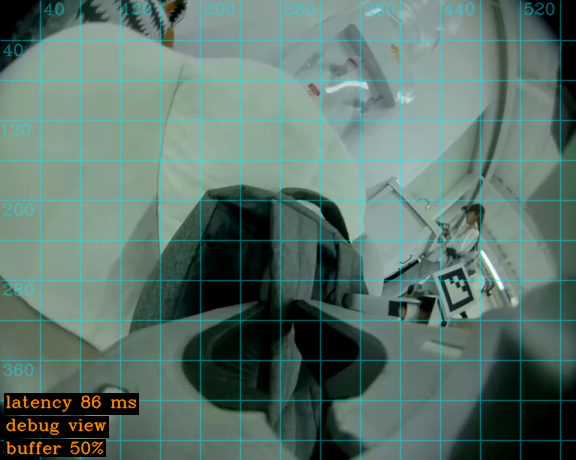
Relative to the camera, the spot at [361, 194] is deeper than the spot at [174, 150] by 21 cm.
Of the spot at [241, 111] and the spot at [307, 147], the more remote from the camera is the spot at [307, 147].
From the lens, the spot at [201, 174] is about 13 cm away.
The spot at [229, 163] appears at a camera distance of 14 cm.
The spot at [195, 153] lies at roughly 12 cm from the camera.
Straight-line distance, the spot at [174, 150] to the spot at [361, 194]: 36 cm.
